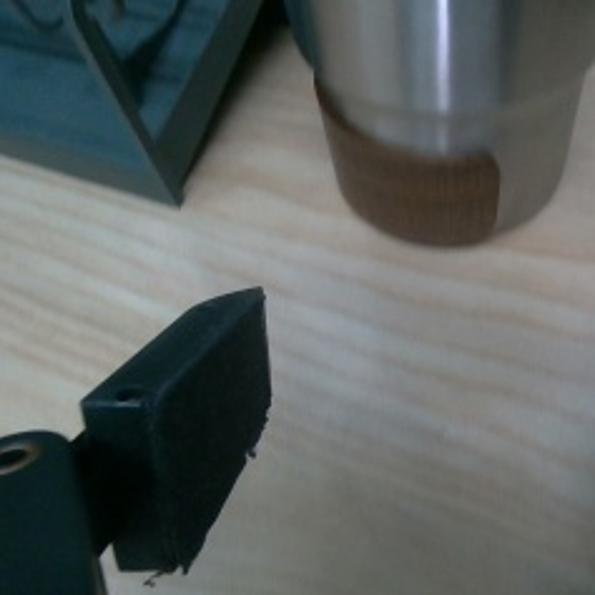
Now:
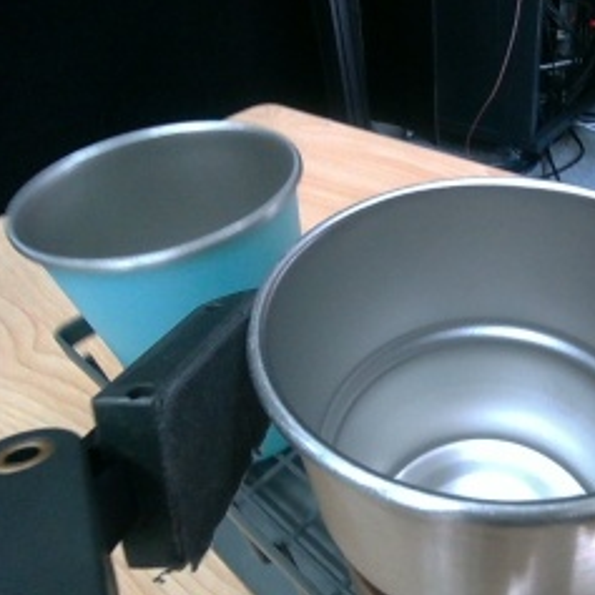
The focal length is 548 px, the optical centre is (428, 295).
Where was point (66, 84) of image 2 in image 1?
out of view
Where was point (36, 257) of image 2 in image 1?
out of view
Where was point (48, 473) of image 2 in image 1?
on the gripper
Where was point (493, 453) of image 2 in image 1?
out of view
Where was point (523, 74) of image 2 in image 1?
out of view
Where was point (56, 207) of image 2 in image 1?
out of view
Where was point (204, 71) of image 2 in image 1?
out of view
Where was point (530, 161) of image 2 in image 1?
out of view
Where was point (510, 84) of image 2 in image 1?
out of view
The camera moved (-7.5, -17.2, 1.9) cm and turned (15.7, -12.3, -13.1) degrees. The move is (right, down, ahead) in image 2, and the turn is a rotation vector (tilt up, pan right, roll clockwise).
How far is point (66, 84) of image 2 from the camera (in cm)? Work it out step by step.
Match in image 1: out of view, so can't triangulate
Depth ≈ 101.0 cm
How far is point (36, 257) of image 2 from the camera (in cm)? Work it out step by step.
Match in image 1: out of view, so can't triangulate
Depth ≈ 14.0 cm
